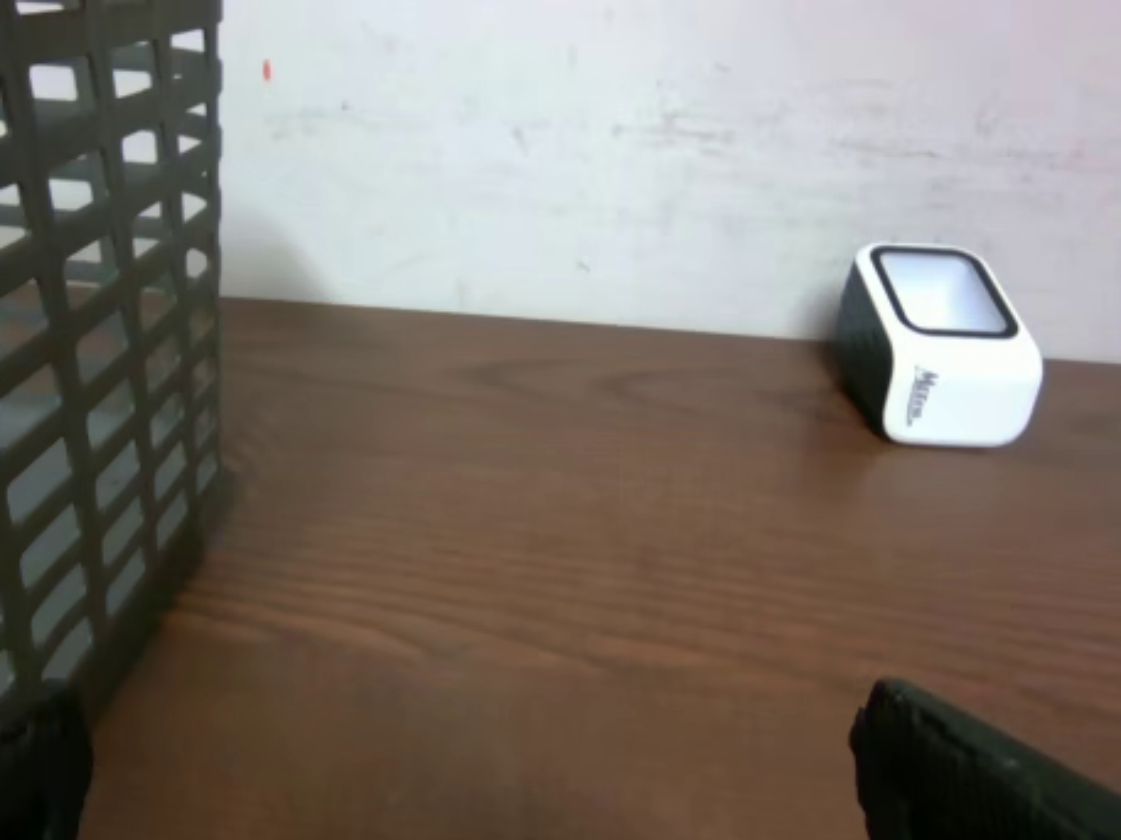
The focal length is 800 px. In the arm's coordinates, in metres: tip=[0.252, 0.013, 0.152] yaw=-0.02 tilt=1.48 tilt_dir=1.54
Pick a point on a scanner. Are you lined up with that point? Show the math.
Scanner: pixel (940, 345)
Spot straight below the gripper: below the picture
Gap right in the picture ≈ 0.272 m
Gap up in the picture ≈ 0.344 m
Picture right, in the arm's axes = (cos(yaw), sin(yaw)) = (cos(-0.02), sin(-0.02)) = (1.000, -0.020)
Picture up, in the arm's axes = (-sin(yaw), cos(yaw)) = (0.020, 1.000)
Move = gap right × picture right + gap up × picture up = 0.272 × (1.000, -0.020) + 0.344 × (0.020, 1.000) = (0.279, 0.339) m
Target = tip + move = (0.252, 0.013) + (0.279, 0.339) = (0.531, 0.352) m
Distance to move = √(0.279² + 0.339²) = 0.439 m
Lined up (within 0.02 m)? 0.439 ≥ 0.02, so no
